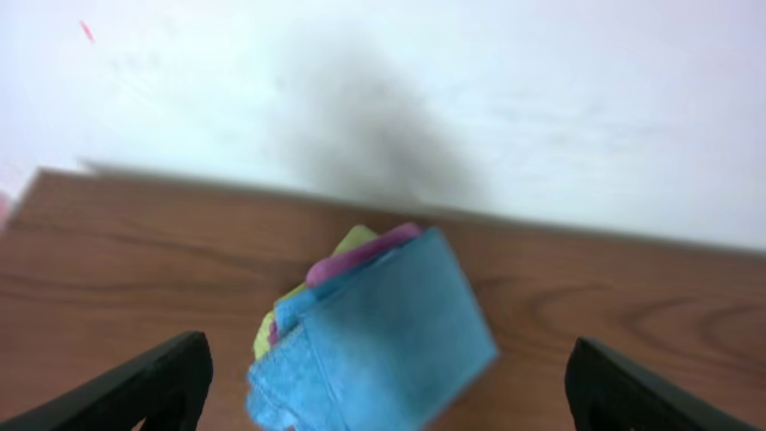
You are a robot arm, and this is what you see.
> State the lateral offset of the cloth seen at 387,347 with respect to the gripper tips. (Unit: cm) Tell me briefly.
That's 0.1 centimeters to the right.
> would 19 centimeters of forward travel leave the gripper short of the cloth seen at 387,347
(Y/N)
N
